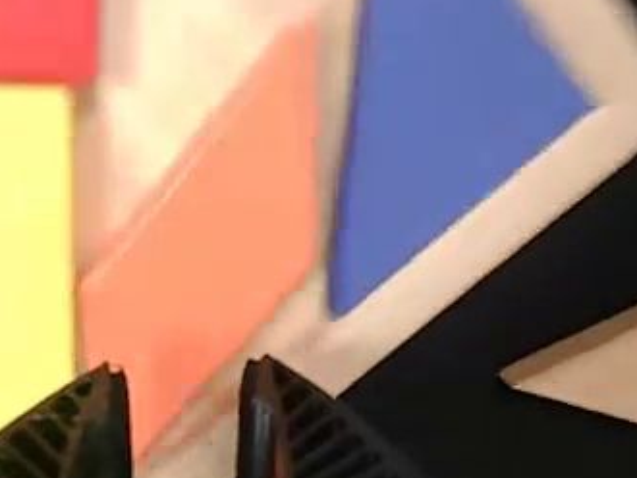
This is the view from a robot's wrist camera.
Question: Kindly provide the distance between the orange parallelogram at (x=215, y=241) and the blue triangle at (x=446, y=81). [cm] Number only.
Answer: 4.2

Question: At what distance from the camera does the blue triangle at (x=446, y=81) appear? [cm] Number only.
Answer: 13.4

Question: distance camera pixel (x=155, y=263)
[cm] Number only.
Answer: 13.5

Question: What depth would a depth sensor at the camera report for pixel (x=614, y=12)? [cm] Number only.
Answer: 13.8

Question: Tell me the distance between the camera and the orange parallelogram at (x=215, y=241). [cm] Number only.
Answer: 13.6

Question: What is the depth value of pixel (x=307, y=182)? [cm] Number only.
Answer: 13.6

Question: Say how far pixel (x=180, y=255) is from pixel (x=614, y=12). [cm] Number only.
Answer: 7.4

